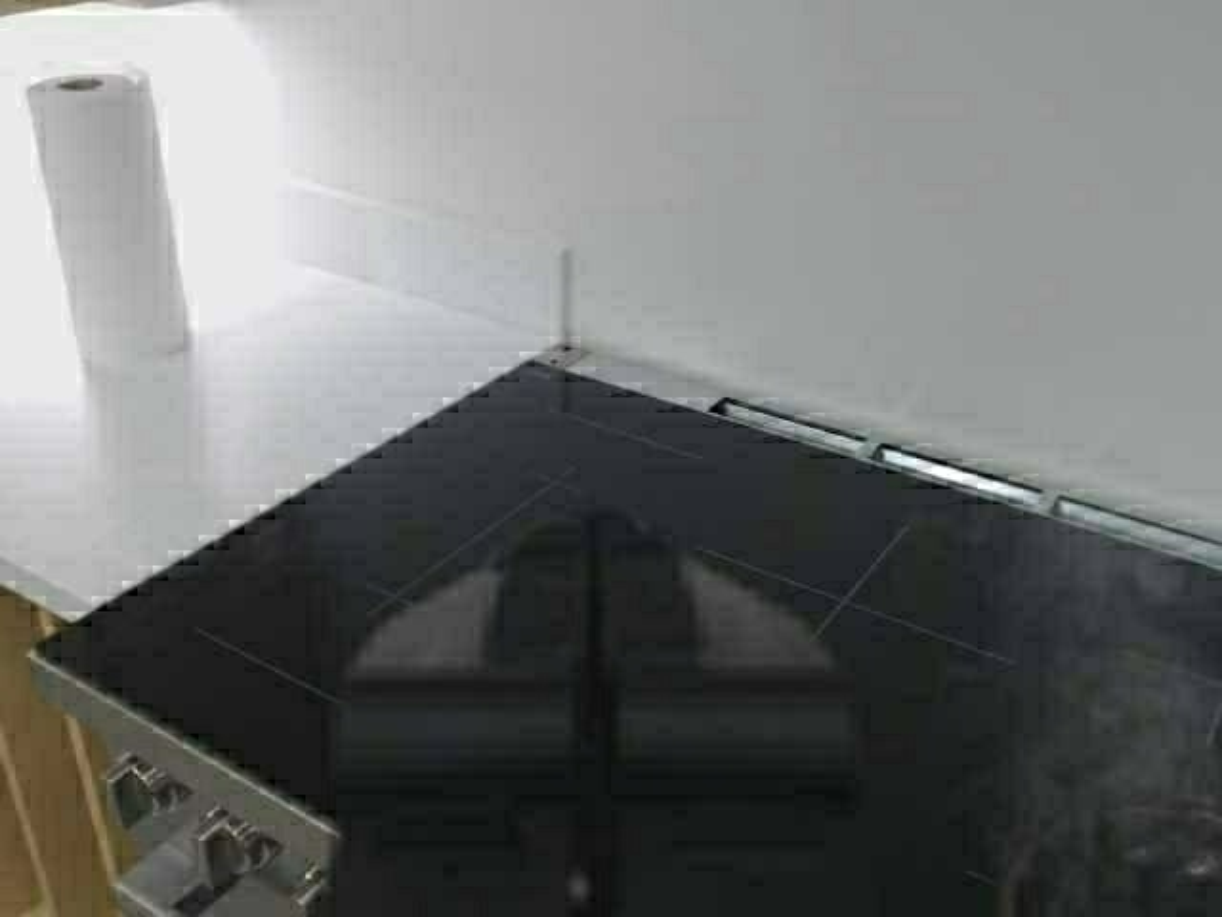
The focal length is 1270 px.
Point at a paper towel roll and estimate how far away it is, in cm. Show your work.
Location: (96, 119)
Opposite edges: (85, 75), (141, 358)
Size in the image = sqrt((141 - 85)^2 + (358 - 75)^2) = 288 px
Actual size: about 26.3 cm
Depth = focal length * actual size / size in the image = 1270 * 26.3 / 288 = 116.0 cm
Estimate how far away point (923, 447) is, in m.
1.117
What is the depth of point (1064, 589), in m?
0.927
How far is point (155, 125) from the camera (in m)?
1.186
